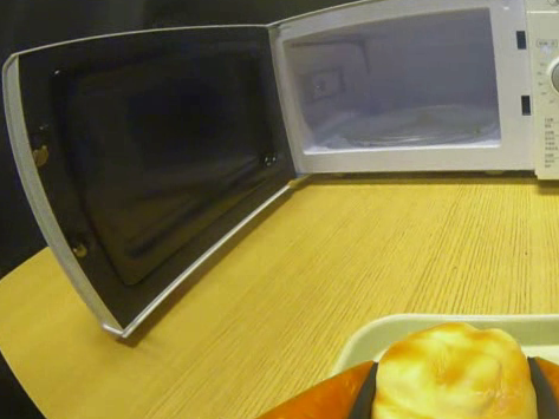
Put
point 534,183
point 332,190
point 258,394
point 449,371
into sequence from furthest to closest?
point 332,190 → point 534,183 → point 258,394 → point 449,371

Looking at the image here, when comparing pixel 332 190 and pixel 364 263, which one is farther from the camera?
pixel 332 190

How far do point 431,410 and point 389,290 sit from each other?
174mm

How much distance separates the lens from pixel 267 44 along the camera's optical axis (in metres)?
0.453

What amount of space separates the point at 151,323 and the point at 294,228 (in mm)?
193

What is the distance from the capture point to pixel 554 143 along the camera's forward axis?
0.989 ft

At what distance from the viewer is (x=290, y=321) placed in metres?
0.268

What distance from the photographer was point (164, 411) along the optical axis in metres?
0.214

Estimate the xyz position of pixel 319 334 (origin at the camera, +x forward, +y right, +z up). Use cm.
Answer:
(24.5, 2.1, -9.3)

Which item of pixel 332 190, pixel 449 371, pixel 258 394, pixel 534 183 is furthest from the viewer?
pixel 332 190

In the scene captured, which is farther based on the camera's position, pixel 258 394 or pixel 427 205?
pixel 427 205

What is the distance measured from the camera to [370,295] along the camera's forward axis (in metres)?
0.268

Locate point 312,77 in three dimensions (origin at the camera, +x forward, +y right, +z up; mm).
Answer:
(487, 31, 197)

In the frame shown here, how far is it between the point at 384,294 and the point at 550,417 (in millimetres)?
190

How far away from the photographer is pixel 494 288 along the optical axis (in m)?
0.227

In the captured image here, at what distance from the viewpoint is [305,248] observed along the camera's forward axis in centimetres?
37.2

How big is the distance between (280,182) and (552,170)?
33.1 centimetres

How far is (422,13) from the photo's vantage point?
33.3 centimetres

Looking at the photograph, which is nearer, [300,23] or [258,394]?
[258,394]

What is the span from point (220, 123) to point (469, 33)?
285 millimetres

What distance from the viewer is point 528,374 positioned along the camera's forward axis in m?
0.101

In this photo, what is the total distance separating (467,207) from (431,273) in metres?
0.126

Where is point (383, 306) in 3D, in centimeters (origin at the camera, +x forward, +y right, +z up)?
(25.1, 6.8, -7.6)
